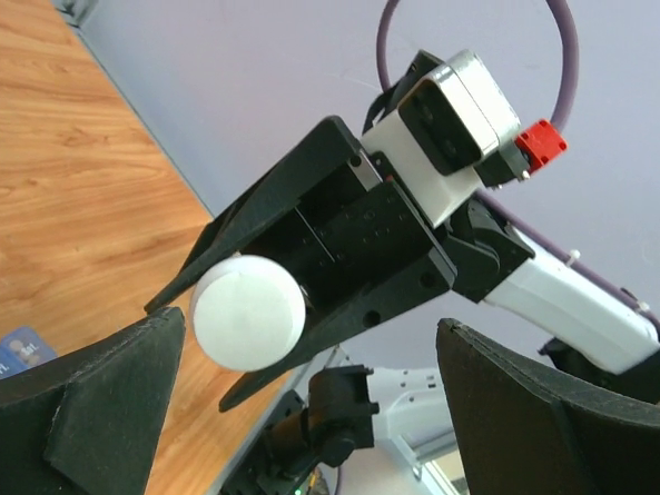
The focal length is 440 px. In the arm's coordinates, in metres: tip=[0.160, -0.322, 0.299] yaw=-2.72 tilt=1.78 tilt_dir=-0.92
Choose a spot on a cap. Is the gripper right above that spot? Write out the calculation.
Cap: pixel (248, 312)
Where the gripper would land: (241, 372)
Offset right in the picture ~ -0.011 m
Offset up in the picture ~ 0.014 m
Picture right, in the arm's axes = (cos(yaw), sin(yaw)) = (cos(-2.72), sin(-2.72)) = (-0.912, -0.409)
Picture up, in the arm's axes = (-sin(yaw), cos(yaw)) = (0.409, -0.912)
Move = offset right * picture right + offset up * picture up = -0.011 * (-0.912, -0.409) + 0.014 * (0.409, -0.912) = (0.016, -0.008) m
Goal = tip + move = (0.160, -0.322) + (0.016, -0.008) = (0.176, -0.330) m
Length of the move = sqrt(0.016**2 + (-0.008)**2) = 0.018 m
Lined up (within 0.02 m)? 0.018 < 0.02, so yes
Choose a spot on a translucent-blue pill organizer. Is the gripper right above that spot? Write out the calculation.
Translucent-blue pill organizer: pixel (2, 359)
Where the gripper would land: (241, 372)
Offset right in the picture ~ -0.061 m
Offset up in the picture ~ 0.116 m
Picture right, in the arm's axes = (cos(yaw), sin(yaw)) = (cos(-2.72), sin(-2.72)) = (-0.912, -0.409)
Picture up, in the arm's axes = (-sin(yaw), cos(yaw)) = (0.409, -0.912)
Move = offset right * picture right + offset up * picture up = -0.061 * (-0.912, -0.409) + 0.116 * (0.409, -0.912) = (0.103, -0.081) m
Goal = tip + move = (0.160, -0.322) + (0.103, -0.081) = (0.263, -0.403) m
Length of the move = sqrt(0.103**2 + (-0.081)**2) = 0.131 m
Lined up (within 0.02 m)? 0.131 >= 0.02, so no
